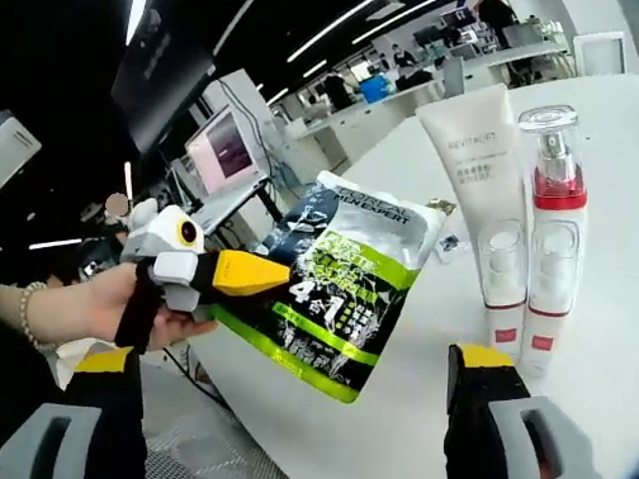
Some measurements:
(1) How far back from the lens is pixel (x=180, y=238)?
Solution: about 23.5 cm
(2) How far back from the lens is pixel (x=364, y=355)?
Solution: about 13.9 cm
(3) How far back from the lens is pixel (x=212, y=357)?
Solution: about 36.9 cm
(4) How far back from the lens is pixel (x=472, y=369)?
Solution: about 7.7 cm
(5) How far back from the lens is pixel (x=212, y=270)?
Solution: about 16.9 cm
(6) How far back from the lens is pixel (x=382, y=105)?
Solution: about 239.1 cm
(7) Guess how far pixel (x=363, y=240) is from the lens.
Solution: about 17.7 cm
